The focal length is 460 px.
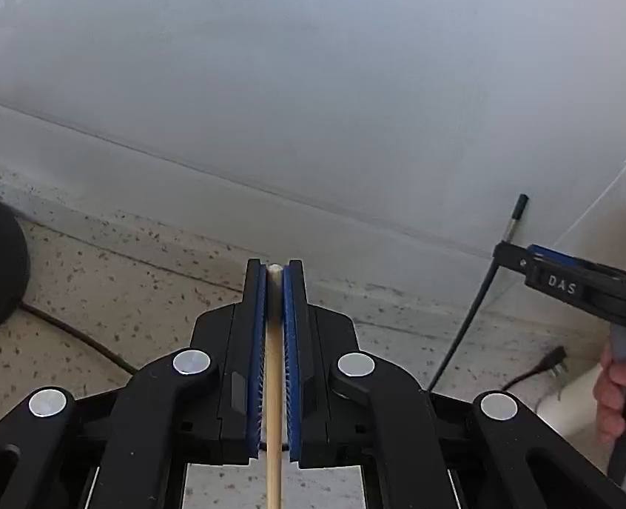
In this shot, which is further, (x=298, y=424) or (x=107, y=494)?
(x=298, y=424)

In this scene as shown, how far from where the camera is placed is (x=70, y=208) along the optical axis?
379 mm

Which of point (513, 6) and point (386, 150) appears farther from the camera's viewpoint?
point (386, 150)

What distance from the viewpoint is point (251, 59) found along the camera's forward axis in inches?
10.95

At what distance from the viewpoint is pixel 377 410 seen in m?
0.076

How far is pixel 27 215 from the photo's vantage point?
1.279 feet

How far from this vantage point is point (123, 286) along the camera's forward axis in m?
0.407

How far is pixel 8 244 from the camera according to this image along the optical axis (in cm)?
35.8

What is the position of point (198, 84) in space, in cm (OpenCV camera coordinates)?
(-7.9, -11.6, 29.3)

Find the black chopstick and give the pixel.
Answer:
[487, 277]

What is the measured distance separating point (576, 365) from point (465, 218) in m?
0.377

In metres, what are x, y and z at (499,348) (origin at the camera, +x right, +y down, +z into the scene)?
(0.237, 0.127, 0.544)

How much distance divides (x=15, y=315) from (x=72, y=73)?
0.713 ft

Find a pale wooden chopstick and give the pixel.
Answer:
(272, 504)

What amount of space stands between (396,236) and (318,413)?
34.1 centimetres

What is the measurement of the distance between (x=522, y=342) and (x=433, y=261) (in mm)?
214

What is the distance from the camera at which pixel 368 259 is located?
0.434 meters

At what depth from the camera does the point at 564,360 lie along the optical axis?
0.541m

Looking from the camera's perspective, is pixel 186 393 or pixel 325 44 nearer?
pixel 186 393
